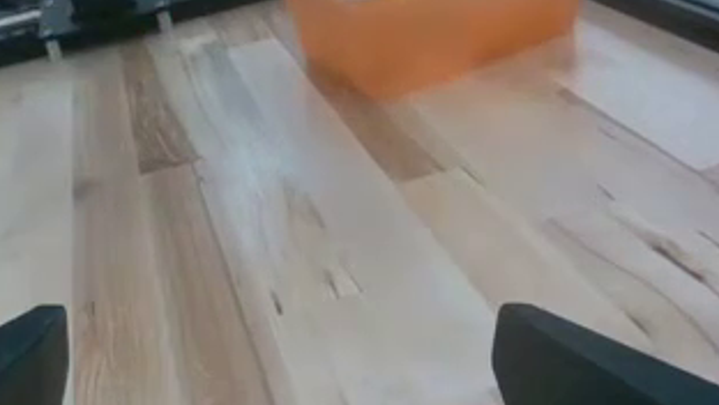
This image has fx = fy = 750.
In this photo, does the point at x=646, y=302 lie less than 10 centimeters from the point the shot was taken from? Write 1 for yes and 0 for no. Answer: 0
